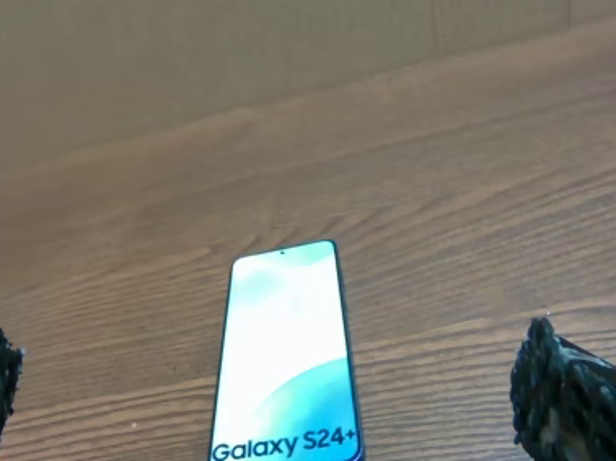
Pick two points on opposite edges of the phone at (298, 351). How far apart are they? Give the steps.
Physical size ~ 7.4 cm
Edge pixels: (222, 351), (349, 351)
Apparent size = 349 - 222 = 127 px
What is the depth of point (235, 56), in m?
0.599
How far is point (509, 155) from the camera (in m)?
0.410
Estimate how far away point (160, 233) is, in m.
0.445
